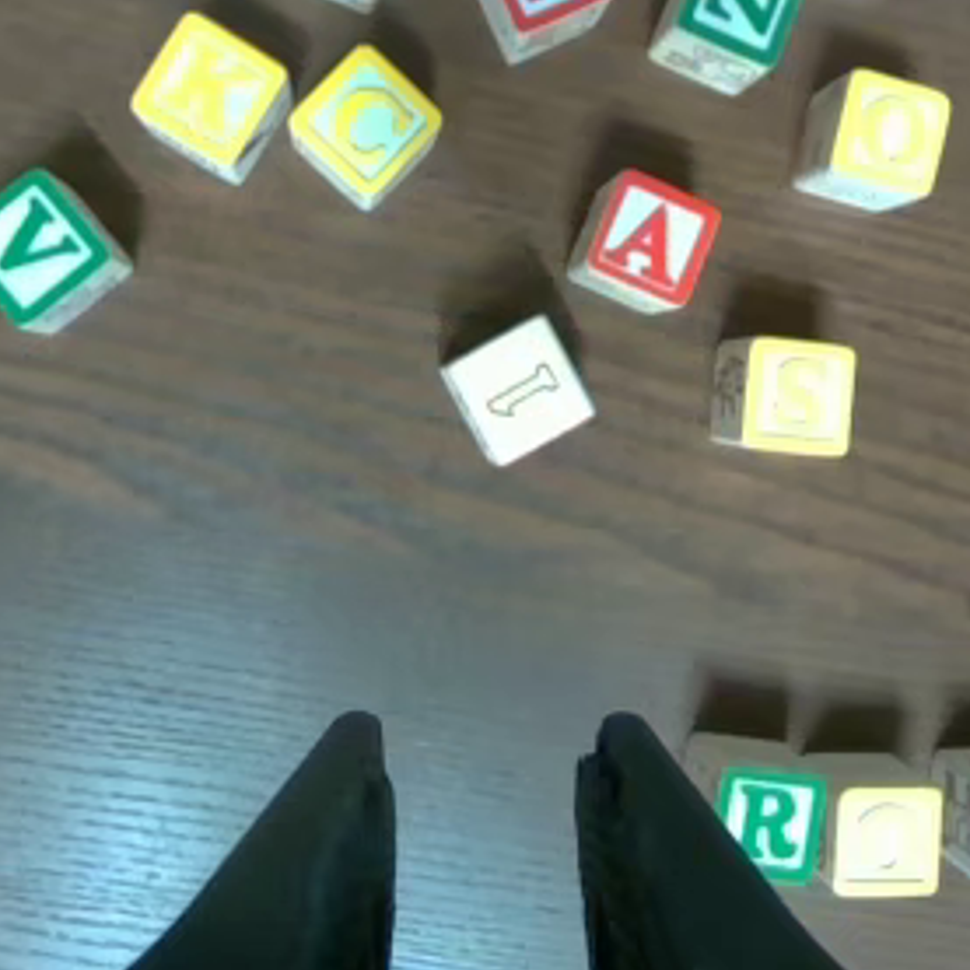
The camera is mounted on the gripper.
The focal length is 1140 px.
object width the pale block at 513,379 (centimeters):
3.1
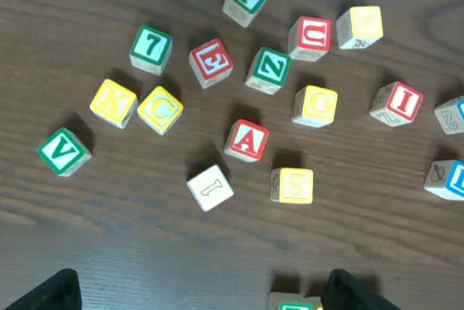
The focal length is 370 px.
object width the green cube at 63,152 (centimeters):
3.3
